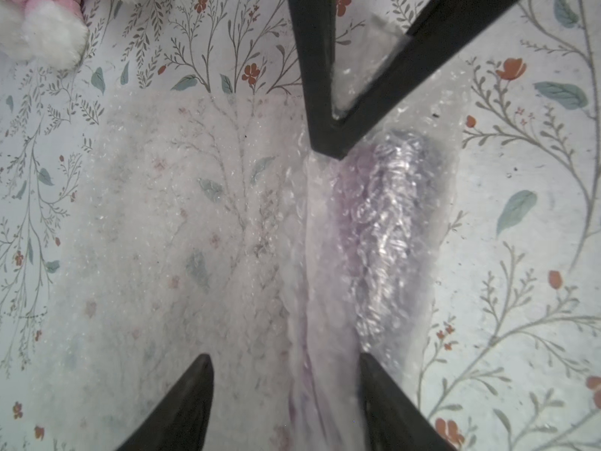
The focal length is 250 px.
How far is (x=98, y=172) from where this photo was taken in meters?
0.232

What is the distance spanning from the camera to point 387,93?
79 mm

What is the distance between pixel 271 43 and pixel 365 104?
142 millimetres

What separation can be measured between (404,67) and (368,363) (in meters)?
0.089

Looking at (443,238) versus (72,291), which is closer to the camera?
(443,238)

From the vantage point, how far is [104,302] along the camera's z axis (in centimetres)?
21.5

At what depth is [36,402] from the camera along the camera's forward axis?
0.763ft

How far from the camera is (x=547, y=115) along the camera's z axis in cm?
13.4

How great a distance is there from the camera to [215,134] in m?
0.193

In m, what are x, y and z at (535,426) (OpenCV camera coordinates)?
(0.112, 0.090, 0.127)

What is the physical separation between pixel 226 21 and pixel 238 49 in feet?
0.095

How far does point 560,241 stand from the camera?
0.425 feet

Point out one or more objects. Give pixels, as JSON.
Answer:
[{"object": "shiny purple-tinted bulge", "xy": [386, 234]}]

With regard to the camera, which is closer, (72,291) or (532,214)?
(532,214)

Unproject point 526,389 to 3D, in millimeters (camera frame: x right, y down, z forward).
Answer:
(110, 74, 128)

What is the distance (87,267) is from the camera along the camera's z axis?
22.6 centimetres

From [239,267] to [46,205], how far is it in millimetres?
244

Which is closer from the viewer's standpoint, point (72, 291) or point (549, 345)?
point (549, 345)
